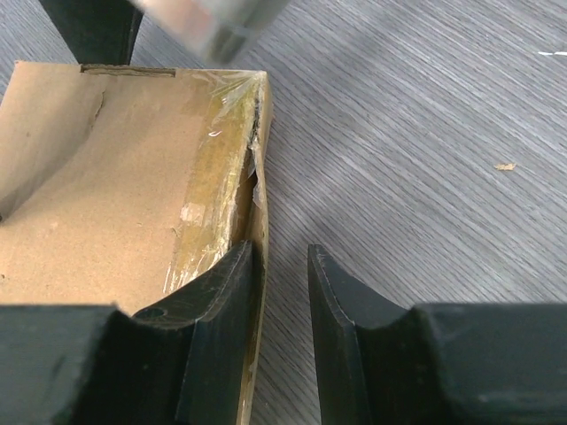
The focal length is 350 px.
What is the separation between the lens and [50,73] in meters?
0.167

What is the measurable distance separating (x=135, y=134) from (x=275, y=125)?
0.068 metres

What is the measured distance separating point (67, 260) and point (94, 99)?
0.246ft

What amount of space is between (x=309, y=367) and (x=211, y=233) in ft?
0.237

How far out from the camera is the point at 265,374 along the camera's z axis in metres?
0.151

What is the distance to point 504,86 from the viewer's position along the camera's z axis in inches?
6.63

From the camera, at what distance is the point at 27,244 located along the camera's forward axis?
0.484 ft

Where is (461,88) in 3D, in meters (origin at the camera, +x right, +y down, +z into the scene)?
(0.088, -0.062, 0.171)

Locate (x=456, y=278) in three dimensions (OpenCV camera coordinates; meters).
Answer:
(0.075, 0.029, 0.150)

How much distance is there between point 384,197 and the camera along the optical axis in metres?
0.163

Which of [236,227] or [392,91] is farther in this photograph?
[392,91]

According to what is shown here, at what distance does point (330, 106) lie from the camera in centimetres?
17.8

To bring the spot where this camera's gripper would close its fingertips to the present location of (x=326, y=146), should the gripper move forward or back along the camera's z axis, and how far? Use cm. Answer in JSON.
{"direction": "forward", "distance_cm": 2.4}

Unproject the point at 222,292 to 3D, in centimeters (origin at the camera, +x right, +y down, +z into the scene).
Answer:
(-1.6, 2.1, 9.1)

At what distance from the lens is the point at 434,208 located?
15.9cm

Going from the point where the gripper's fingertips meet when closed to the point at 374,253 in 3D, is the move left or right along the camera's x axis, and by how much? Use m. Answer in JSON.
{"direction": "right", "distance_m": 0.043}

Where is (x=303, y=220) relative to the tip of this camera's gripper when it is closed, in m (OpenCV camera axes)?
(0.012, -0.014, 0.016)

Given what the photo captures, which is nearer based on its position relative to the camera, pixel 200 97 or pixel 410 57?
pixel 200 97

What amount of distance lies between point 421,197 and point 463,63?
0.248 ft

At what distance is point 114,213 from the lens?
146mm

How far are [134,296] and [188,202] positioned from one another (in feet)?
0.140

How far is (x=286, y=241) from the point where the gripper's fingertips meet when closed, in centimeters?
1.6

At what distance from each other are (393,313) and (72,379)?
0.063 meters

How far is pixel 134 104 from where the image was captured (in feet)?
0.516
